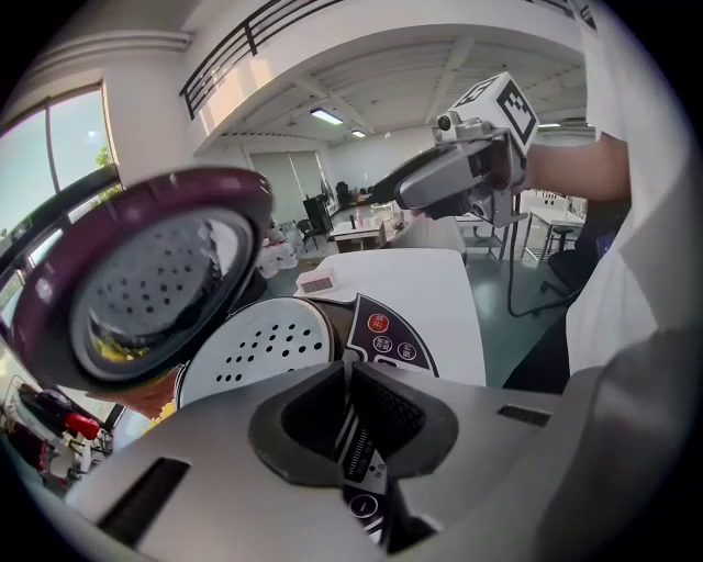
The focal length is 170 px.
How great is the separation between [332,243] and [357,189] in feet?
10.441

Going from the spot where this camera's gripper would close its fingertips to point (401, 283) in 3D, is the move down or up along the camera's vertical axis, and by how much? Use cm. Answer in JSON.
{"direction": "up", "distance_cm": 4.7}

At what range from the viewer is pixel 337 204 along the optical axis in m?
6.031

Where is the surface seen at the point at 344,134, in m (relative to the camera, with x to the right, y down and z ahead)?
(-0.079, -5.046, 4.558)

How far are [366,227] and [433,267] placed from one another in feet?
4.669

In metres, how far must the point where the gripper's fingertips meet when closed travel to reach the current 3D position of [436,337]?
0.310

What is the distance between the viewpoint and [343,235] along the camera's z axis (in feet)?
6.496

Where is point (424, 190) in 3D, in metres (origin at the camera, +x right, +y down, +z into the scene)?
(0.062, -0.072, 0.114)

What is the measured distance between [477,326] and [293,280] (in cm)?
241.5

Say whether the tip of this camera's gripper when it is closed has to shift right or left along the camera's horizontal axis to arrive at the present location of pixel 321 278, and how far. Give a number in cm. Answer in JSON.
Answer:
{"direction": "left", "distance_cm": 9.3}

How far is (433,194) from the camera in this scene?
0.116 metres

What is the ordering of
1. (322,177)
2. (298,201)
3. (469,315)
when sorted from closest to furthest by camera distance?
(469,315)
(298,201)
(322,177)

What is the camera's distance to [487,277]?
1562mm

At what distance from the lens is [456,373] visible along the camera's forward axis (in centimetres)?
26.1

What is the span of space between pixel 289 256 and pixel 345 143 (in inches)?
198.86

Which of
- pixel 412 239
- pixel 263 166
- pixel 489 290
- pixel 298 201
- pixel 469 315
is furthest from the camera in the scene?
pixel 298 201

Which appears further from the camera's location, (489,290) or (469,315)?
(489,290)

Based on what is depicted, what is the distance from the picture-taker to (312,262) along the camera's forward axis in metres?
2.977

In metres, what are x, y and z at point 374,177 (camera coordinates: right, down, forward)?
(0.998, -3.829, 5.428)

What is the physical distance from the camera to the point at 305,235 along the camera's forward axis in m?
4.125

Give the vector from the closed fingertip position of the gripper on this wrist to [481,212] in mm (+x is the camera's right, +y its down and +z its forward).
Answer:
(145, -132, 39)

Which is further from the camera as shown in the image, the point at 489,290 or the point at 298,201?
the point at 298,201

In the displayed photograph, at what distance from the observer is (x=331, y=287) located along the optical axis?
0.568 meters

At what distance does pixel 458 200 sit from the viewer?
0.155 metres

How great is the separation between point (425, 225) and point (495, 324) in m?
1.099

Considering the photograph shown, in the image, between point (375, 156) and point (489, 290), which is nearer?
point (489, 290)

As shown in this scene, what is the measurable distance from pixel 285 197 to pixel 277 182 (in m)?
0.420
